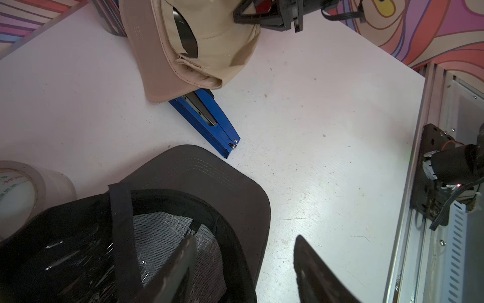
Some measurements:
If the image's left-right axis were kept as is, which side of the beige baseball cap at column 175, row 73 would the tape roll be on: right or left?
left

To widen the gap between the beige baseball cap at column 175, row 73 and the tape roll by moving only the tape roll, should it be shoved left or right in the image?
left

